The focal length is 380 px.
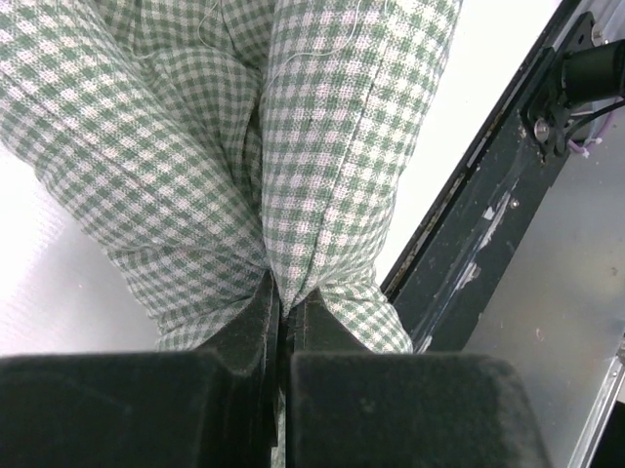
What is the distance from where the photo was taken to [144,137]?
0.481ft

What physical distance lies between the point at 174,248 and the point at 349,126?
0.086 metres

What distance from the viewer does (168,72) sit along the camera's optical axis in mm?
193

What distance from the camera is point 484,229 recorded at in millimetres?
428

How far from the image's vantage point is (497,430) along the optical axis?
0.030 m

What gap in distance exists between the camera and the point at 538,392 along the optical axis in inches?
20.76

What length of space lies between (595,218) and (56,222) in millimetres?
672

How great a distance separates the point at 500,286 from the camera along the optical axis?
1.491 feet

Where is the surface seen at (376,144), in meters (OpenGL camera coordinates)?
(0.020, 0.030, -0.122)

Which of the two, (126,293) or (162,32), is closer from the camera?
(162,32)

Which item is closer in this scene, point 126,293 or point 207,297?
point 207,297

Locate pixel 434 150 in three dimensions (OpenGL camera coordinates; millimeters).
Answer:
(117, 87, -374)

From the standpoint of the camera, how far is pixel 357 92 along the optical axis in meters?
0.118

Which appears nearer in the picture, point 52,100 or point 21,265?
point 52,100

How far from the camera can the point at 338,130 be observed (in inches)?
4.72

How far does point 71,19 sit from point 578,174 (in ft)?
1.977

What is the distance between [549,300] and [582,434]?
27.6 cm
